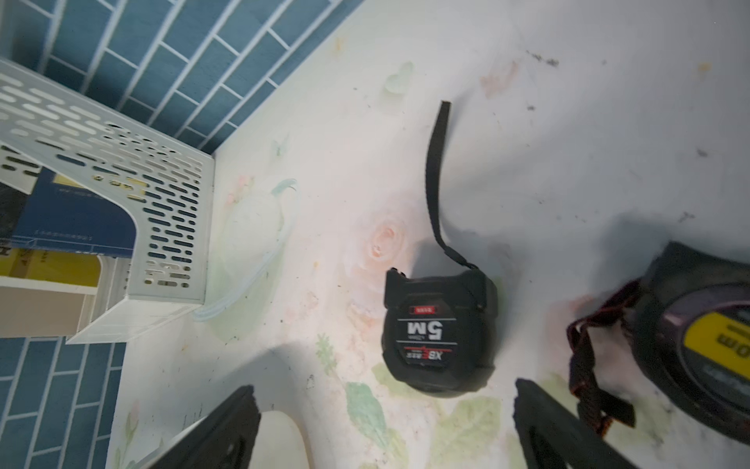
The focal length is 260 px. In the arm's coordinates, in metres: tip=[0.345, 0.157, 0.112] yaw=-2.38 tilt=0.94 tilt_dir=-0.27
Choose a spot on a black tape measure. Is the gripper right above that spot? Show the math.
Black tape measure: pixel (438, 333)
Where the gripper would land: (442, 374)
Gap right in the image ≈ -0.002 m
Gap up in the image ≈ 0.020 m
Image right, in the arm's axes = (cos(yaw), sin(yaw)) = (cos(-2.38), sin(-2.38)) = (-0.724, -0.690)
Image up, in the arm's axes = (-sin(yaw), cos(yaw)) = (0.690, -0.724)
Move = gap right * image right + gap up * image up = -0.002 * (-0.724, -0.690) + 0.020 * (0.690, -0.724) = (0.015, -0.013) m
Target = tip + move = (0.345, 0.157) + (0.015, -0.013) = (0.360, 0.144) m
Length of the move = sqrt(0.015^2 + (-0.013)^2) = 0.01985 m
Lined up (within 0.02 m)? 0.01985 < 0.02, so yes
